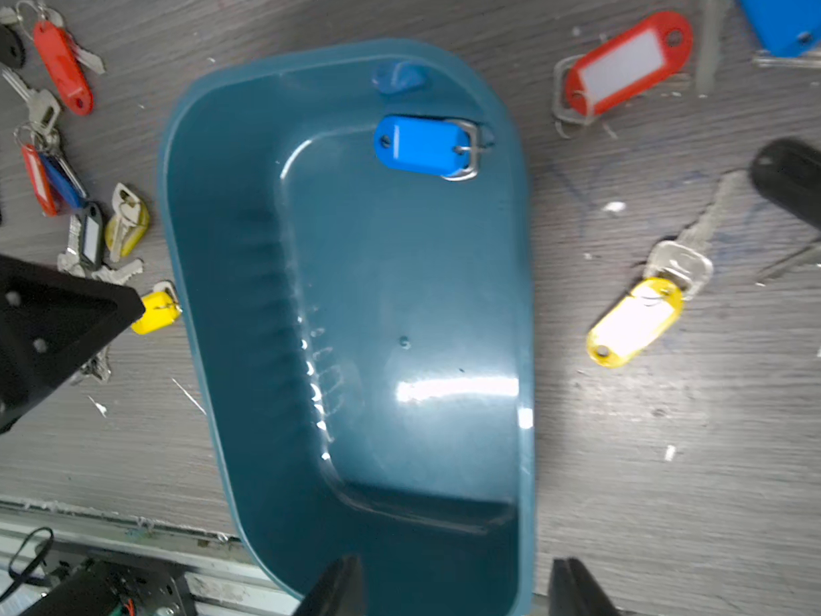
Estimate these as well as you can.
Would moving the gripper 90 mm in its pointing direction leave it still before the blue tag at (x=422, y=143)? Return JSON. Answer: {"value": true}
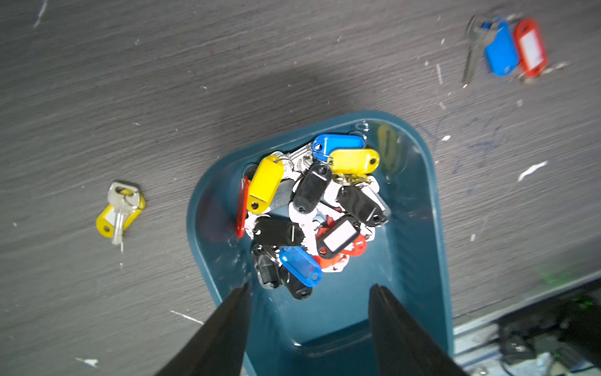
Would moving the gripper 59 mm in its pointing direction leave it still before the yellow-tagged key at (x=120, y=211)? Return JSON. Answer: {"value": true}
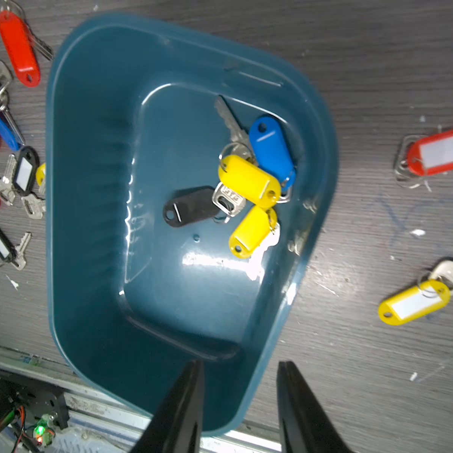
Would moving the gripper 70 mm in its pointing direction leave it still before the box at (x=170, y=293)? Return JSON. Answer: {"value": true}
